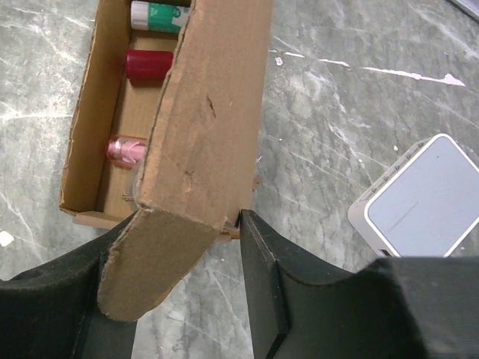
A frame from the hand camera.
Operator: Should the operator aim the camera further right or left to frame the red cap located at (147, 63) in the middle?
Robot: left
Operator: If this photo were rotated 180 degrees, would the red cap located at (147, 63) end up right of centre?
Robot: yes
